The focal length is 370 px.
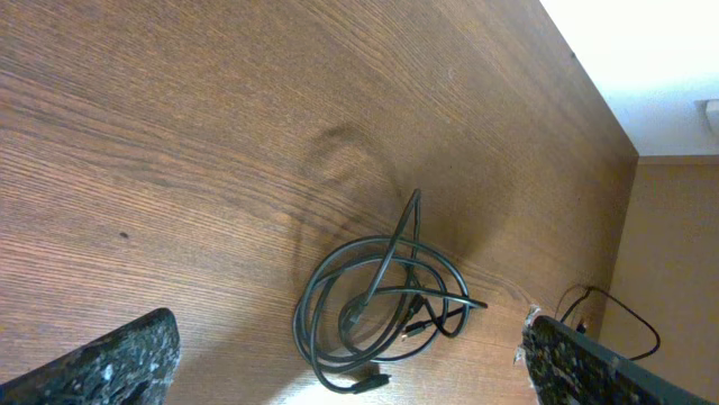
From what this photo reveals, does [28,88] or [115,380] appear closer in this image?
[115,380]

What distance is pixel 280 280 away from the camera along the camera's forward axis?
1.027 ft

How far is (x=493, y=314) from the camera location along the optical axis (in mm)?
530

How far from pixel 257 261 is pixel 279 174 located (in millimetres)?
73

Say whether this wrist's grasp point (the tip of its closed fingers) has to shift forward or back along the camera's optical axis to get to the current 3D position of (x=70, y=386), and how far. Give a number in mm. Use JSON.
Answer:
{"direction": "back", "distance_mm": 36}

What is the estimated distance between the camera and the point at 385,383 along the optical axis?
0.388 meters

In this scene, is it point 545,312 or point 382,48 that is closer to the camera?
point 382,48

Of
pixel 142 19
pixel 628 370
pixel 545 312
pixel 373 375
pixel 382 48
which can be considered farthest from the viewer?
pixel 545 312

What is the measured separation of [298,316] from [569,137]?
562mm

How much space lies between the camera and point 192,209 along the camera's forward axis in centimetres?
26.4

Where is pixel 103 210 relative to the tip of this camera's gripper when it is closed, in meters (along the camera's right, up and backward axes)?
(-0.163, 0.029, -0.136)

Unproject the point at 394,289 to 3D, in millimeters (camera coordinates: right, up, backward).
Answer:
(36, -91, -384)

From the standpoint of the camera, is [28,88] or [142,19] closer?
[28,88]

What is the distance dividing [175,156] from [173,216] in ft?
0.137

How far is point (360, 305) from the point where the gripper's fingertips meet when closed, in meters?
0.273

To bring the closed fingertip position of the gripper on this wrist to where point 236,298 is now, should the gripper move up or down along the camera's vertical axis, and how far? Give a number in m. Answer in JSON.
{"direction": "down", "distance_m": 0.042}

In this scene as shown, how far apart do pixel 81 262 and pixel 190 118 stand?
11.6 cm

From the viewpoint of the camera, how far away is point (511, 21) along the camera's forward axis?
49.2 cm

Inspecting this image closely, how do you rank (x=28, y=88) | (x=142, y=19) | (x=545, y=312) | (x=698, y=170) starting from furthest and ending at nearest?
1. (x=698, y=170)
2. (x=545, y=312)
3. (x=142, y=19)
4. (x=28, y=88)

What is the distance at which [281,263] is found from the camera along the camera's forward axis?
312 millimetres

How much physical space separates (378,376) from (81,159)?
330mm

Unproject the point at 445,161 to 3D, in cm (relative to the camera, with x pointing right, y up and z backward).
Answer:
(10.1, 4.9, -43.3)

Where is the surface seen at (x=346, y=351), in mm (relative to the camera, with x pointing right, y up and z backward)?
(-14, -149, -366)

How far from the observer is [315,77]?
0.316 m

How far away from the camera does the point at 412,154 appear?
398 millimetres

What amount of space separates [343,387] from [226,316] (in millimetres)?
144

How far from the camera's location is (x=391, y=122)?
1.227ft
